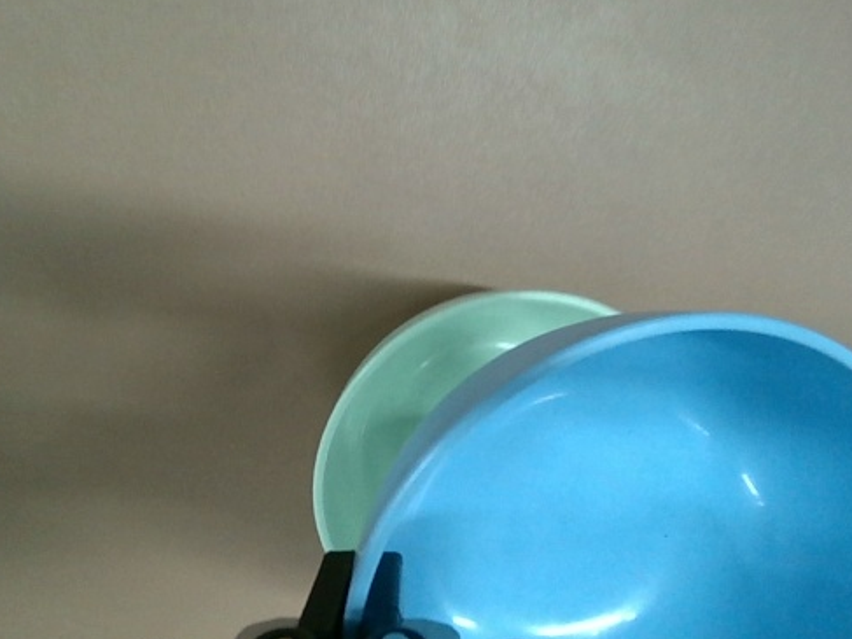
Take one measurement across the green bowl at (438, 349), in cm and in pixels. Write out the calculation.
Actual size ≈ 9.9 cm
Opposite edges: (314, 493), (539, 291)
Apparent size = sqrt((539 - 314)^2 + (493 - 291)^2) = 302 px
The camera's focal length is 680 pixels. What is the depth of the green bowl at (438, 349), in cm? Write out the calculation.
Distance from the camera = focal length * actual size / apparent size = 680 * 9.9 / 302 = 22.3 cm
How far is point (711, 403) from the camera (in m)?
0.148
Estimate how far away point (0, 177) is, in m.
0.229
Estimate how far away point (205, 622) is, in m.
0.292
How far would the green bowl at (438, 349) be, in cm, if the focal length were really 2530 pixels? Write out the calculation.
Distance from the camera = focal length * actual size / apparent size = 2530 * 9.9 / 302 = 82.9 cm
